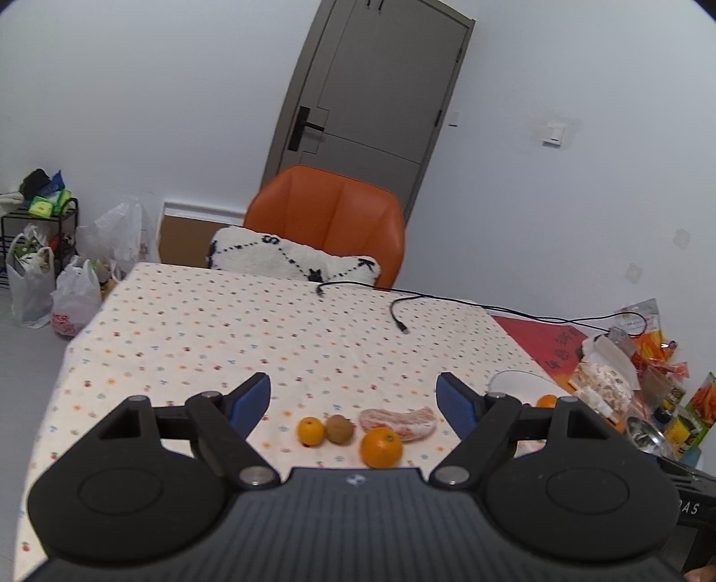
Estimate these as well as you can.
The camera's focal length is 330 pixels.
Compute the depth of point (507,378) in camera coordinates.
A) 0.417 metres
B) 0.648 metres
A
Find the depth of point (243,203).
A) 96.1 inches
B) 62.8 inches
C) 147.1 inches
B
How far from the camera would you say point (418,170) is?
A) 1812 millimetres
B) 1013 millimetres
A
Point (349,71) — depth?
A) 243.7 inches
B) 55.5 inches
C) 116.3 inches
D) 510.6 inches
B
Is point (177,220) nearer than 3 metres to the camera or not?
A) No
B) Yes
B
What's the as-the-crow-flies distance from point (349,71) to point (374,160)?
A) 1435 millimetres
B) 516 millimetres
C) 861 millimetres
B
